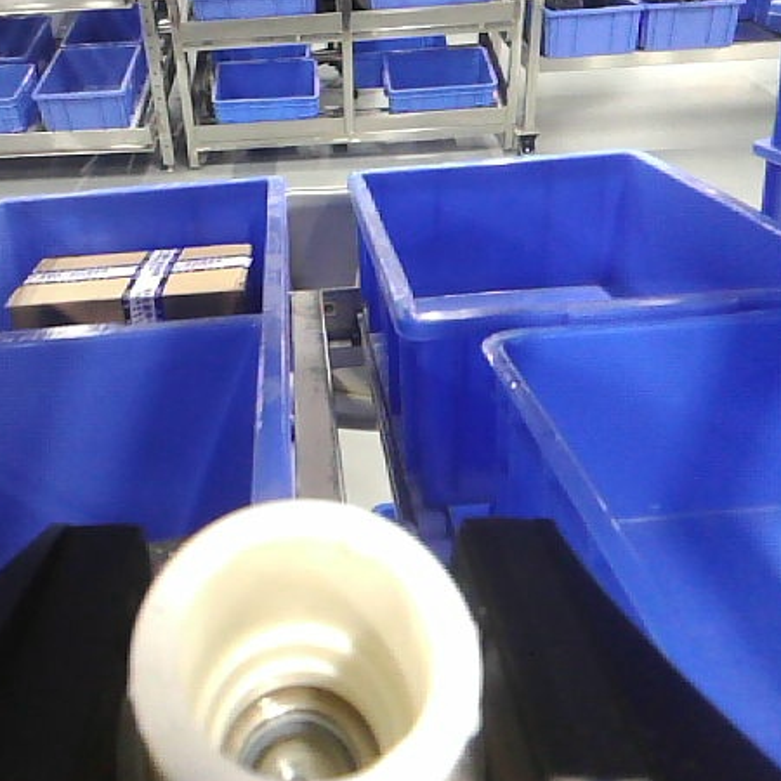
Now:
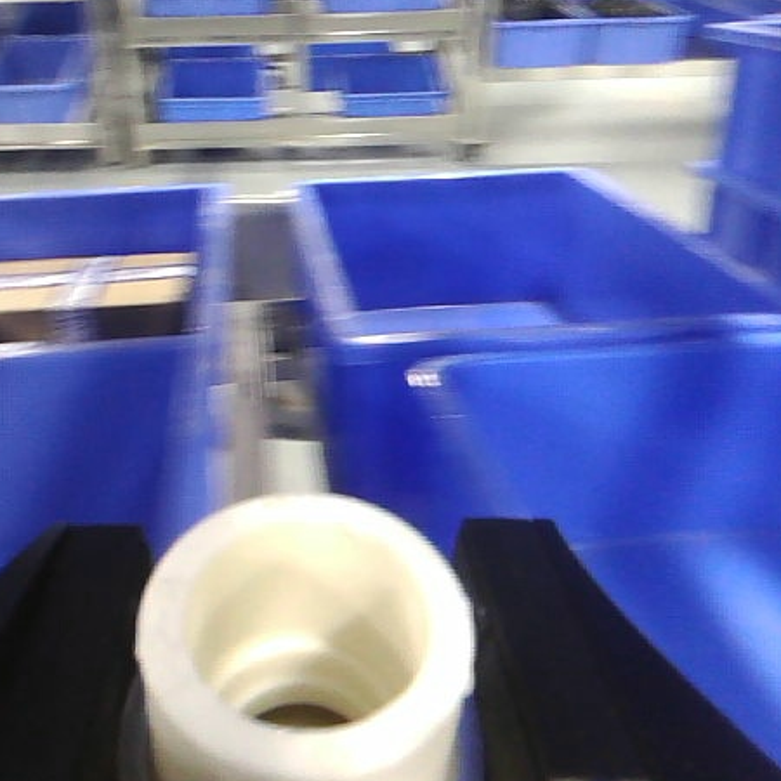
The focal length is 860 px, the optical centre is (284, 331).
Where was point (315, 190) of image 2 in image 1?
[371, 178]
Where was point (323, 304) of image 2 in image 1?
[384, 285]
